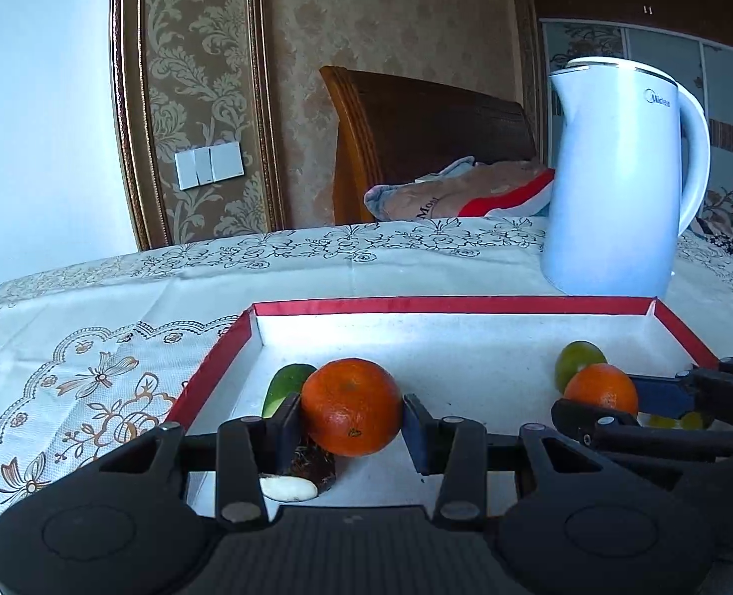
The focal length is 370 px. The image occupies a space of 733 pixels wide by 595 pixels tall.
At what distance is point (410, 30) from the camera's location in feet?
4.182

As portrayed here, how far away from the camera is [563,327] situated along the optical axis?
0.246 m

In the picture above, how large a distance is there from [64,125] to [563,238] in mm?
922

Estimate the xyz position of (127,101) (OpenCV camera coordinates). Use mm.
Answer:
(-501, -425, 595)

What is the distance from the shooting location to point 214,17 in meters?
0.673

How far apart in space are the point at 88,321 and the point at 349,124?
934mm

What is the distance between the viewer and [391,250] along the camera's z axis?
17.14 inches

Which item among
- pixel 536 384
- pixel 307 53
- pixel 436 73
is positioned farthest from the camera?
pixel 436 73

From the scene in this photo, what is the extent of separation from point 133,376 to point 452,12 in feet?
6.693

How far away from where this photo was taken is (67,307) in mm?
352

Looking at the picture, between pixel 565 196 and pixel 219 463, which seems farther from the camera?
pixel 565 196

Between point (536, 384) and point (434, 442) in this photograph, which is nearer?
point (434, 442)

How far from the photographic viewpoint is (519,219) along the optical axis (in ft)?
1.821

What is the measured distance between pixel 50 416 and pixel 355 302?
246 millimetres

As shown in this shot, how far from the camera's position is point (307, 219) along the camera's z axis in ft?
3.754

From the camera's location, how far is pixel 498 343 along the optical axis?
0.820 ft

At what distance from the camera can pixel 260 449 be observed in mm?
101

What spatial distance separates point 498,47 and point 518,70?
333 mm

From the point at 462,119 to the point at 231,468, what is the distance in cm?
174.8

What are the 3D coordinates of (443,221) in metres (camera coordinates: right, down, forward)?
(0.114, -0.113, 0.540)

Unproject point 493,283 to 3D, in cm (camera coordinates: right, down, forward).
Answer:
(12.4, -1.5, 35.2)

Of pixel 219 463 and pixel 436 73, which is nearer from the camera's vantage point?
pixel 219 463

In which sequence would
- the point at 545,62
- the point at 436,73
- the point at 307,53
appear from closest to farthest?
the point at 307,53, the point at 436,73, the point at 545,62
